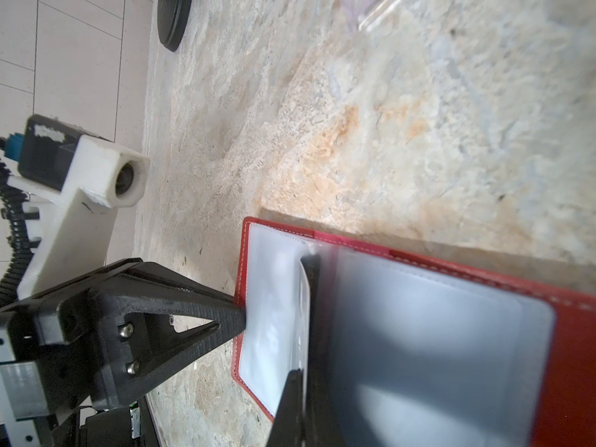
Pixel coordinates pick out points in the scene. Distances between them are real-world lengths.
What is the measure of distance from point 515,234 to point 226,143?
206 mm

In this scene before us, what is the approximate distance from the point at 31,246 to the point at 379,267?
18.4 cm

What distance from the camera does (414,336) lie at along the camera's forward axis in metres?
0.081

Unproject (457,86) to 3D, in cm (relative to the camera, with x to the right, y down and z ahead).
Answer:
(5.2, -4.1, 8.3)

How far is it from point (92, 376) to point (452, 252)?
0.618ft

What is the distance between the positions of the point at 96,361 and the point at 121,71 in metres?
0.646

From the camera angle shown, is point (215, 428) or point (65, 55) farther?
point (65, 55)

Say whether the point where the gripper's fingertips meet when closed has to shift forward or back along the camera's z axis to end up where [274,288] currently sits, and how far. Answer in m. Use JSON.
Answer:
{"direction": "forward", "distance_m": 0.050}

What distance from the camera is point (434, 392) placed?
0.246 ft

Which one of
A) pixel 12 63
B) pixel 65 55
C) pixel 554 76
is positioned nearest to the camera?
pixel 554 76

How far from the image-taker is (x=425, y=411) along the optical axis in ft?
0.251

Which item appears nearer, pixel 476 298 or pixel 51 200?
pixel 476 298

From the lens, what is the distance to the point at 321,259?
0.385ft

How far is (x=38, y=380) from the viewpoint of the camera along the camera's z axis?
11.3 centimetres

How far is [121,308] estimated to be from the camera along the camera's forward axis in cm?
13.2

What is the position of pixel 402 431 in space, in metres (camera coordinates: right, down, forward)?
(0.037, 0.068, 0.082)

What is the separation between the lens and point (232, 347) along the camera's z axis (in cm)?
17.8

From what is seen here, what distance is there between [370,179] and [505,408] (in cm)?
8.0

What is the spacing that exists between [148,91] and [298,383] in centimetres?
62.1

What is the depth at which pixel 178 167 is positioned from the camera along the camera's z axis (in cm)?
33.0

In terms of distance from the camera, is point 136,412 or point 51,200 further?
point 136,412

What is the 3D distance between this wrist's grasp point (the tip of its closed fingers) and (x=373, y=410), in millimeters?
29

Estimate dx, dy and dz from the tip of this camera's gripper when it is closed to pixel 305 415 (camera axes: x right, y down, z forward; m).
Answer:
(0.001, -0.004, -0.021)

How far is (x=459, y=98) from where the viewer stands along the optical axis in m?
0.082

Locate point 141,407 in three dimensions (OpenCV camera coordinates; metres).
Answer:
(-0.231, 0.254, 0.359)

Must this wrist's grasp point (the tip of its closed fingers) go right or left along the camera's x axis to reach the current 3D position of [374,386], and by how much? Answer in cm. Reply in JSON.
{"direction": "right", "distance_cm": 2.8}

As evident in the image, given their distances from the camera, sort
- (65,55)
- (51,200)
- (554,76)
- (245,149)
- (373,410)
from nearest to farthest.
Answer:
1. (554,76)
2. (373,410)
3. (51,200)
4. (245,149)
5. (65,55)
